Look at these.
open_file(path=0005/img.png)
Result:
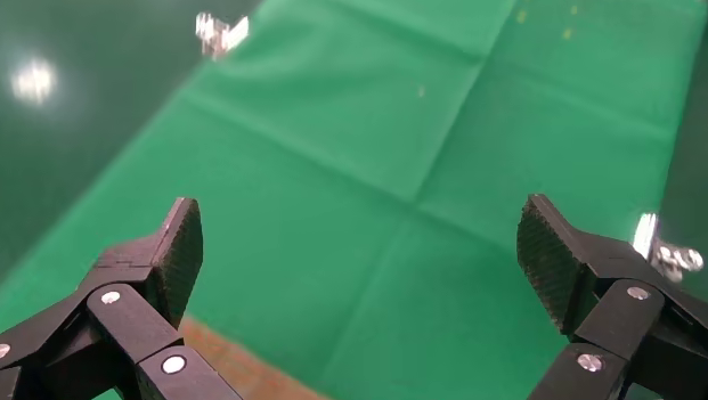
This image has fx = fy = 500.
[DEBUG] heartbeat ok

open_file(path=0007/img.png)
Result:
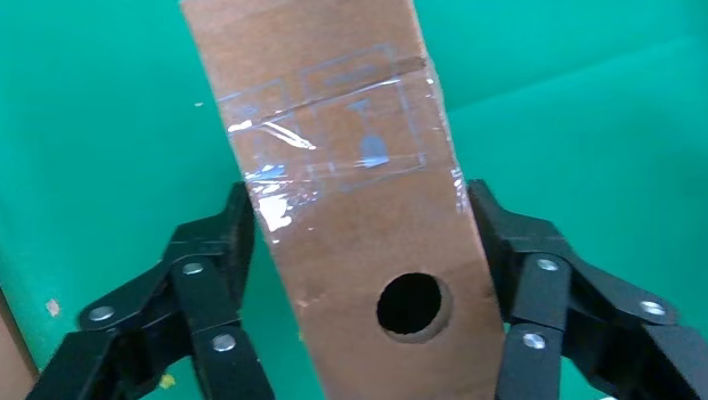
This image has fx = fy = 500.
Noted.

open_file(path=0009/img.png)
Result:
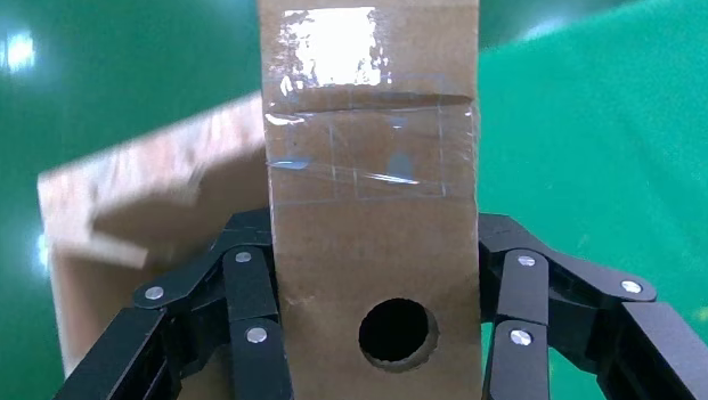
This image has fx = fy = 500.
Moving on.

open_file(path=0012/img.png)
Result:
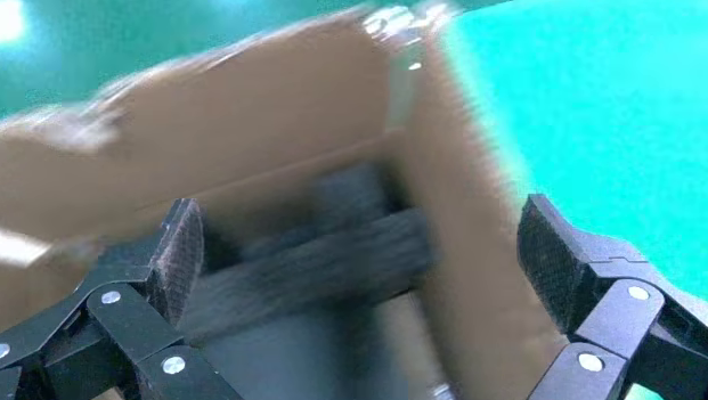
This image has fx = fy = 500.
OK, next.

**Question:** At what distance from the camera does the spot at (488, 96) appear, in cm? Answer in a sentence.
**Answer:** It's roughly 39.6 centimeters from the lens.

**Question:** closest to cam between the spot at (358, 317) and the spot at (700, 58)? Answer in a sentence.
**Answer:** Pretty sure it's the spot at (358, 317).

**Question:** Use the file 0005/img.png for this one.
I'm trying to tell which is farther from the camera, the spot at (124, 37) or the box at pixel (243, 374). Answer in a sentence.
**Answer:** That would be the spot at (124, 37).

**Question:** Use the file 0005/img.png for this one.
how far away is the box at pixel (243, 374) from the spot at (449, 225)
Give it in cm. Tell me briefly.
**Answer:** Close to 27.5 centimeters.

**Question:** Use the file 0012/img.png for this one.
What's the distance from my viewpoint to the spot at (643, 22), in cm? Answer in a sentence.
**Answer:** That's 40.1 centimeters.

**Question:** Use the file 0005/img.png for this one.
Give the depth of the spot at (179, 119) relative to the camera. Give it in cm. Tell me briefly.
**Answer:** 58.9 centimeters.

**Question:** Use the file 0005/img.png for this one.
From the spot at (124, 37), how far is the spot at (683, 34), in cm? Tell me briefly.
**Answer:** Around 80.6 centimeters, point to point.

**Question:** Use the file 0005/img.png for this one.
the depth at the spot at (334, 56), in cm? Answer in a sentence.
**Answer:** It's 66.3 centimeters away.

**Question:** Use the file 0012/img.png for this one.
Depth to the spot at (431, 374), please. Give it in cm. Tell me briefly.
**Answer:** 36.4 centimeters, roughly.

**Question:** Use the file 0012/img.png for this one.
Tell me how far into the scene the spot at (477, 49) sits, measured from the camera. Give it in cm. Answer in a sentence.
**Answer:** Its depth is about 40.1 centimeters.

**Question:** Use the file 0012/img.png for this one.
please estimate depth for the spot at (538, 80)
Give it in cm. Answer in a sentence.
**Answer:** Its depth is about 39.7 centimeters.

